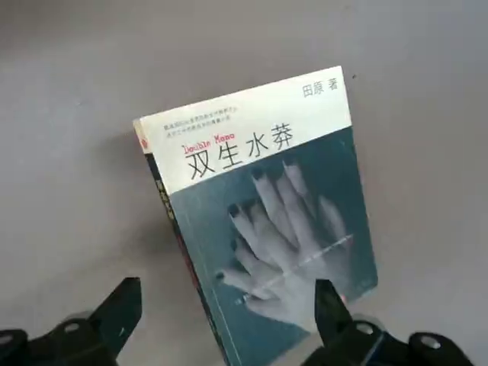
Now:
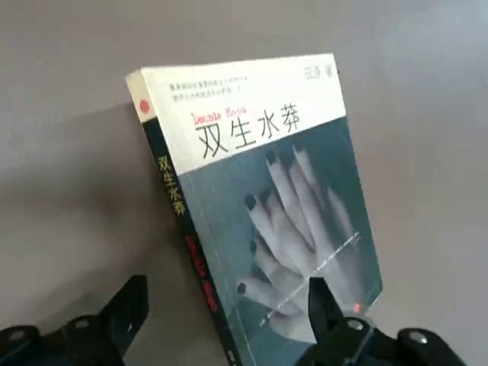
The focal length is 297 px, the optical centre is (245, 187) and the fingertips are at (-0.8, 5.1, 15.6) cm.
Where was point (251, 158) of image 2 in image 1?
[237, 175]
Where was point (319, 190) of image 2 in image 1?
[309, 197]
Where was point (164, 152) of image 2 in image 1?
[158, 177]
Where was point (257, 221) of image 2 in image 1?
[239, 225]
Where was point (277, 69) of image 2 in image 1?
[271, 93]
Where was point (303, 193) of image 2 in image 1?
[290, 201]
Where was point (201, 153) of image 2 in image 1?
[190, 175]
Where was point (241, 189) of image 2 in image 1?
[226, 201]
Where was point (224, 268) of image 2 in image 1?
[205, 261]
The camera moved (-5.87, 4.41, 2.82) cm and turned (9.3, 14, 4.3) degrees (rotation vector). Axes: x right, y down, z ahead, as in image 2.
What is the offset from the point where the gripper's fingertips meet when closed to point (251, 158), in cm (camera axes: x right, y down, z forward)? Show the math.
In image 1: (237, 175)
Lens distortion: small
Corrected for the turn = (237, 175) rotated by (-9.3, -14, -4.3) degrees = (163, 228)
Parallax in x = 163 - 251 = -88 px
Pixels from centre = 163 - 245 = -82 px
Depth = (focal length × move right - pixels from centre × move ahead) / parallax = (297 × (-5.87) - (-82) × 2.82) / (-88) = (-1743.39 - (-231.24)) / (-88) = -1512.15 / (-88) = 17.2 cm
Right of the camera = (x - centre x) × depth / focal length = (251 - 245) × 17.2 / 297 = 0.3 cm
Down from the camera = (y - centre y) × depth / focal length = (158 - 187) × 17.2 / 297 = -1.7 cm
Offset = (right, down, depth) - fingertips = (0.3, -1.7, 17.2) - (-0.8, 5.1, 15.6) = (1.1, -6.8, 1.6) cm
Would the fingertips close on that exact spot? no
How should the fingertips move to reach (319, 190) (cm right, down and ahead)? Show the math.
In image 1: (309, 197)
Lens distortion: small
Corrected for the turn = (309, 197) rotated by (-9.3, -14, -4.3) degrees = (238, 243)
Parallax in x = 238 - 319 = -81 px
Pixels from centre = 238 - 245 = -7 px
Depth = (focal length × move right - pixels from centre × move ahead) / parallax = (297 × (-5.87) - (-7) × 2.82) / (-81) = (-1743.39 - (-19.74)) / (-81) = -1723.65 / (-81) = 21.3 cm
Right of the camera = (x - centre x) × depth / focal length = (319 - 245) × 21.3 / 297 = 5.3 cm
Down from the camera = (y - centre y) × depth / focal length = (190 - 187) × 21.3 / 297 = 0.2 cm
Offset = (right, down, depth) - fingertips = (5.3, 0.2, 21.3) - (-0.8, 5.1, 15.6) = (6.1, -4.9, 5.7) cm
Would the fingertips close on that exact spot? no
